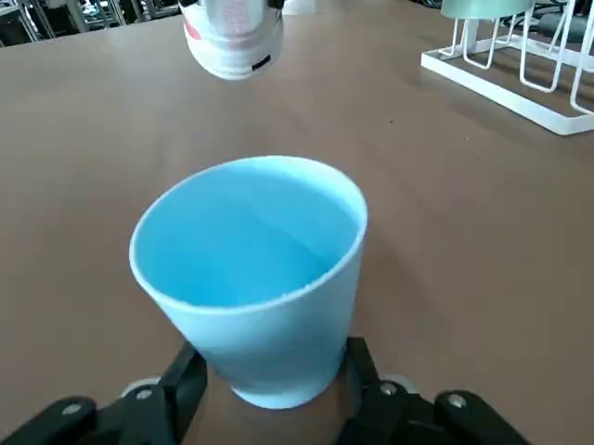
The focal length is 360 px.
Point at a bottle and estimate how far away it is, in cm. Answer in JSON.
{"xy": [231, 36], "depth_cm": 22.2}
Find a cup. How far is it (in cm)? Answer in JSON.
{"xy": [248, 269], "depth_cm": 16.7}
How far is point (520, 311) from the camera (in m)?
0.173
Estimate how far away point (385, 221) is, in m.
0.235
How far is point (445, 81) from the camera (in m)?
0.410
